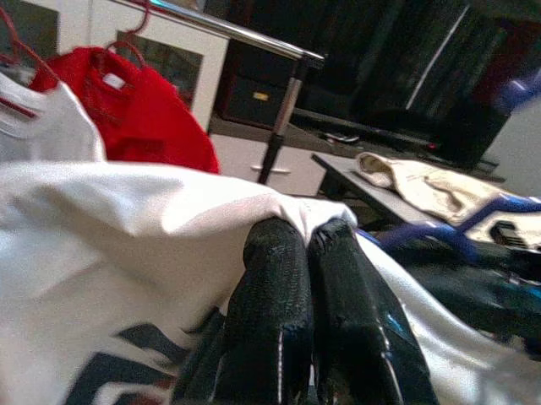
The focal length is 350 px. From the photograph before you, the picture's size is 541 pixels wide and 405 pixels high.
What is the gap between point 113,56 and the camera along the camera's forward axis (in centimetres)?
50.1

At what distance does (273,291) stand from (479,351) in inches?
4.48

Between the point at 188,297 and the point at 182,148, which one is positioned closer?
the point at 188,297

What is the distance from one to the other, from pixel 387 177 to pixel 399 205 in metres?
0.090

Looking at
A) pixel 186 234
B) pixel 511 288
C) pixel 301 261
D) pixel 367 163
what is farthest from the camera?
pixel 367 163

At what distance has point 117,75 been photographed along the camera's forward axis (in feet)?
1.622

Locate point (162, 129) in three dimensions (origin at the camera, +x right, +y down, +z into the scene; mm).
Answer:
(-158, -108, 492)

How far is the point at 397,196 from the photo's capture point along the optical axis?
0.746 m

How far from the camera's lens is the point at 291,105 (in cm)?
70.6

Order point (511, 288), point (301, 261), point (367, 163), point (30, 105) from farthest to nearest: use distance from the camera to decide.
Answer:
point (367, 163) → point (30, 105) → point (511, 288) → point (301, 261)

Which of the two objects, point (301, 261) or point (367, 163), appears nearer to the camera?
point (301, 261)

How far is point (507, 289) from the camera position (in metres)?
0.136

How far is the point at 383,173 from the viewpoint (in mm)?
767

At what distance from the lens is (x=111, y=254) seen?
12.3cm

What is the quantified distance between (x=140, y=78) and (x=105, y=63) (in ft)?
0.226

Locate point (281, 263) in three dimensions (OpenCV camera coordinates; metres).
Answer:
(0.002, 0.012, 0.068)

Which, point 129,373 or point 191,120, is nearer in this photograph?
point 129,373

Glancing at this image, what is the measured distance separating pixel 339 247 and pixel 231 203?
0.104ft

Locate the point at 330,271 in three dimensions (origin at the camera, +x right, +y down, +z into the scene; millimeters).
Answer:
(12, 14, 70)

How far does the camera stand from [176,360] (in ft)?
0.404

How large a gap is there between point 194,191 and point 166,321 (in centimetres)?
5.4

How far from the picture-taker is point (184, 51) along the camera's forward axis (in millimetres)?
961

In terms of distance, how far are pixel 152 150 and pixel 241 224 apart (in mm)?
452
